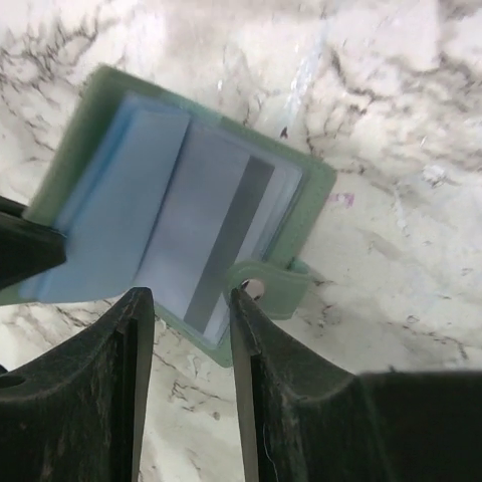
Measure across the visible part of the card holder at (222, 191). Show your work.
Actual size: about 11.4 cm
Edges: (42, 182), (302, 294)
Apparent size = sqrt((302 - 42)^2 + (294 - 182)^2) = 283 px
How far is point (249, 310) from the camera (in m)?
0.117
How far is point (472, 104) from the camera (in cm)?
15.4
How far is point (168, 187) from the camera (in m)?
0.204
